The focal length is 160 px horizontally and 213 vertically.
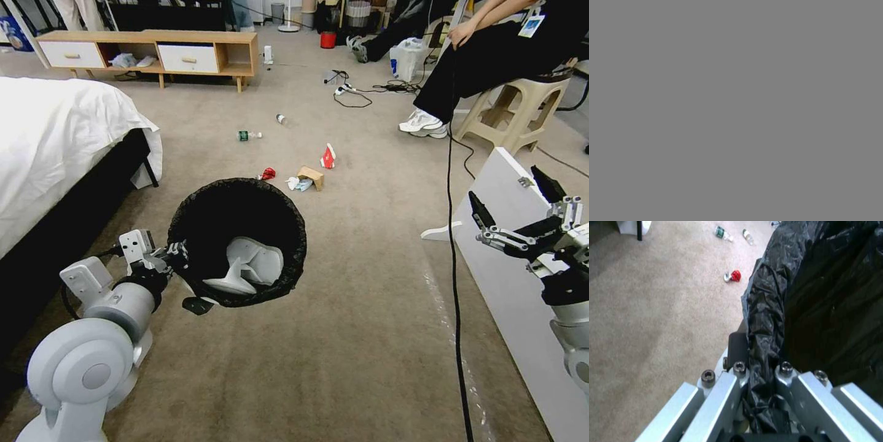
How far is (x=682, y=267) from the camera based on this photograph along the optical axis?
3.070 feet

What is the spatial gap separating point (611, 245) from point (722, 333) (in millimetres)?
658

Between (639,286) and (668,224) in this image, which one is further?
(668,224)

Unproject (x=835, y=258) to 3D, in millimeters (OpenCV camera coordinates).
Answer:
(105, -58, 162)

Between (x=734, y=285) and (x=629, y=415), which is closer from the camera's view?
(x=629, y=415)

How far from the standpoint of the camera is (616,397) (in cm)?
48.6

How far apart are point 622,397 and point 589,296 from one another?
35.9 cm

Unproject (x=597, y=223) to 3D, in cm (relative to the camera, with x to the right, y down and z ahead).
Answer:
(-73.0, -42.3, 82.5)

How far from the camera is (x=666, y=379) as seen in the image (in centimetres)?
57.1

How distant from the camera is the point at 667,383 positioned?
567 mm

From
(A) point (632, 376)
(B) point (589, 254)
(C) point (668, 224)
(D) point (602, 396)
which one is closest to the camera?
(D) point (602, 396)

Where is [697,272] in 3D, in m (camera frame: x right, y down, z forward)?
(-0.241, -0.275, 0.973)

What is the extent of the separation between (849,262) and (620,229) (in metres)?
1.098

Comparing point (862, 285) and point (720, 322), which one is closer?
point (862, 285)

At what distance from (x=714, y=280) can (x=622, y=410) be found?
69.9 cm

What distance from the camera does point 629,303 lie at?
26.41 inches

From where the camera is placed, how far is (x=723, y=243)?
131.8 centimetres

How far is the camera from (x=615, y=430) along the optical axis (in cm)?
44.5

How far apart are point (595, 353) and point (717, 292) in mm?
602

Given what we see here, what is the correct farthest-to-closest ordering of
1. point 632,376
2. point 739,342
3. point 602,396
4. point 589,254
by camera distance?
point 589,254 → point 632,376 → point 602,396 → point 739,342

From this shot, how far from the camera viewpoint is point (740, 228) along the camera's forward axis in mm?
1675

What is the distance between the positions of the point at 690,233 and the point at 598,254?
0.604 metres

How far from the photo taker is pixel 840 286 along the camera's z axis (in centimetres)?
17.5
